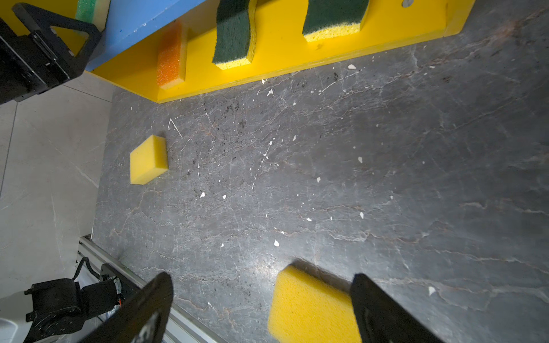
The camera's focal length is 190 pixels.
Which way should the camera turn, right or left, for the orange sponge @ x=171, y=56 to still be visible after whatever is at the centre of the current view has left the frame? Left
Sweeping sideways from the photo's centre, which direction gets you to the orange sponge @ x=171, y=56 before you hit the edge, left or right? Left
